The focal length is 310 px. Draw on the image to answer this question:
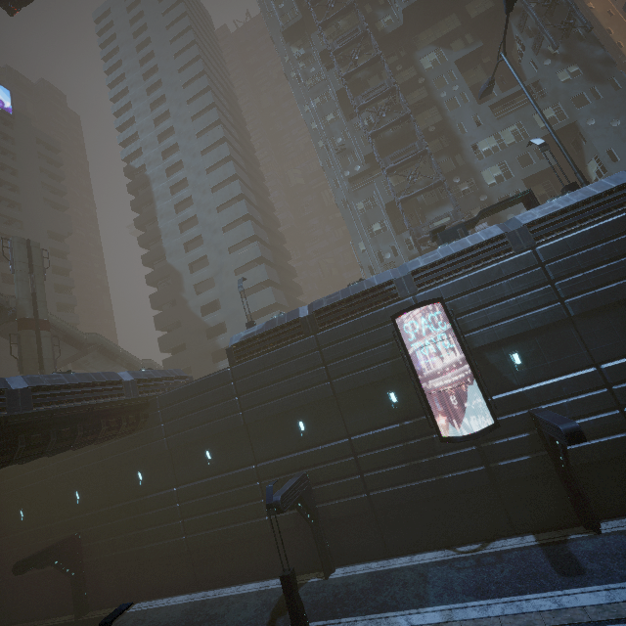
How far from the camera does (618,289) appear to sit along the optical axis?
14.0m

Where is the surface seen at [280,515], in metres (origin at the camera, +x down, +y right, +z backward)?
(11.39, -1.84, -17.56)

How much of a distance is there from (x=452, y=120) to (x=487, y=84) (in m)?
9.39

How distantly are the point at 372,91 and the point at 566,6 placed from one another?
1759 centimetres

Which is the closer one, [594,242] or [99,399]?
[594,242]

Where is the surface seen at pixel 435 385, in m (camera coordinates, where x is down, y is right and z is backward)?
(3.74, 6.31, -16.08)

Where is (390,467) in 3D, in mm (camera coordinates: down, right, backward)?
(7944, 4010, -16141)

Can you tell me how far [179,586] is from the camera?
63.0ft

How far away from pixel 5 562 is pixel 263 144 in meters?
83.8

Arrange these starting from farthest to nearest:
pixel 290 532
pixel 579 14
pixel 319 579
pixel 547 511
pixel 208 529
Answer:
pixel 579 14 > pixel 208 529 > pixel 290 532 > pixel 319 579 > pixel 547 511

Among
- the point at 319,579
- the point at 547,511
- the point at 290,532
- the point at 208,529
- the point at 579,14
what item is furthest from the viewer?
the point at 579,14

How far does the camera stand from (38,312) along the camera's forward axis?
27547 mm

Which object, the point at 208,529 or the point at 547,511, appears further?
the point at 208,529

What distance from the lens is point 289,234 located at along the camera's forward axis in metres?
73.1

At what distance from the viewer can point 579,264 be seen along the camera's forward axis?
1459 cm

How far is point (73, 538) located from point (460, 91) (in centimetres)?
5053

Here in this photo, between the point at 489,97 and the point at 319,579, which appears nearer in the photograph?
the point at 319,579

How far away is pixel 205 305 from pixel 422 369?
2951cm

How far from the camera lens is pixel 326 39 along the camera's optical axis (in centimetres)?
3469

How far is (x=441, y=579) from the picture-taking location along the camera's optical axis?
13.0 meters

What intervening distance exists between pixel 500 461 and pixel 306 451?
964 cm

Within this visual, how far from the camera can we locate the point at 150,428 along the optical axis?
21344 mm

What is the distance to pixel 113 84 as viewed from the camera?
50938 millimetres
